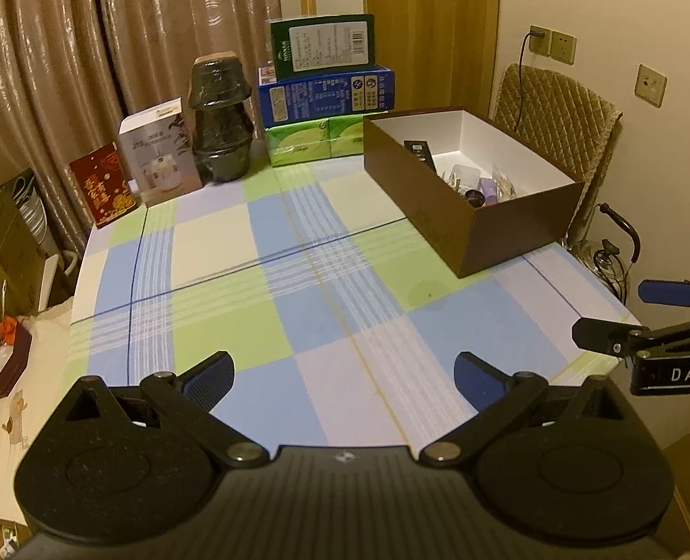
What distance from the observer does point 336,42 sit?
1.732 ft

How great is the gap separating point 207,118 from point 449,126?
0.498 metres

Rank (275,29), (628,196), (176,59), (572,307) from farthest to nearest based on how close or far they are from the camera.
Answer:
(176,59) → (628,196) → (275,29) → (572,307)

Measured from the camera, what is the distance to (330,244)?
513 mm

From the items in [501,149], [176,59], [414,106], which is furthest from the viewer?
[176,59]

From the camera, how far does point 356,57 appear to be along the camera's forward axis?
22.03 inches

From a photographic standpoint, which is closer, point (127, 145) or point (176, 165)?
point (127, 145)

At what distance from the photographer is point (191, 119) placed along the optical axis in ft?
1.841

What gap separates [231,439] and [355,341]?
0.329m

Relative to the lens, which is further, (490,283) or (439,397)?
(490,283)

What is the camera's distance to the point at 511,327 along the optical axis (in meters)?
0.385

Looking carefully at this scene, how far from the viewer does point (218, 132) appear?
1.882 ft

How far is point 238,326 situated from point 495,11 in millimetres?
1172

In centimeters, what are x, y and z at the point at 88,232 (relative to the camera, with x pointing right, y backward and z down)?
(-131.2, -134.9, -23.9)

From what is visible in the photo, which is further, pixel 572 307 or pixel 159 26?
pixel 159 26

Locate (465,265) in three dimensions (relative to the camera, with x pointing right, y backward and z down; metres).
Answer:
(0.159, -0.429, -0.019)

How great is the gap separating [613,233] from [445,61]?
0.713 metres

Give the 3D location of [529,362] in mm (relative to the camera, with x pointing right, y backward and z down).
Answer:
(219, -349, 98)

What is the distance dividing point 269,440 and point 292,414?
38 millimetres

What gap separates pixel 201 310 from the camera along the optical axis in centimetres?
43.0

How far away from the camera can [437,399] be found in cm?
33.2

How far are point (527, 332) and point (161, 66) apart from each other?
1628 millimetres

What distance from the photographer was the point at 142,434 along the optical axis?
5.8 cm
